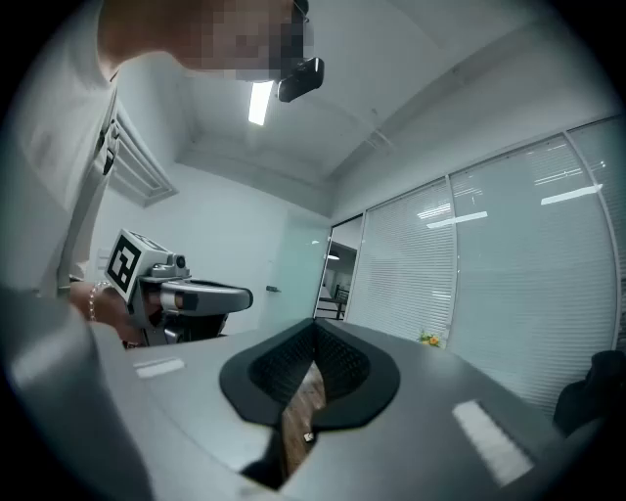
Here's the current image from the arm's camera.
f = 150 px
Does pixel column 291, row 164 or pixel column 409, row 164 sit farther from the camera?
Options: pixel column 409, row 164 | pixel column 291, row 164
pixel column 291, row 164
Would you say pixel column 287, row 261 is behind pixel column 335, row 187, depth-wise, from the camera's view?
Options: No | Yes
No
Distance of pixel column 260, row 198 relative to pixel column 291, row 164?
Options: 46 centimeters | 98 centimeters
98 centimeters
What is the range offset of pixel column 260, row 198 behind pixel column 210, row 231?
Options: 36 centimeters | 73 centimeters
36 centimeters
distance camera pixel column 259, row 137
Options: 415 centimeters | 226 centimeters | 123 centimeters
226 centimeters
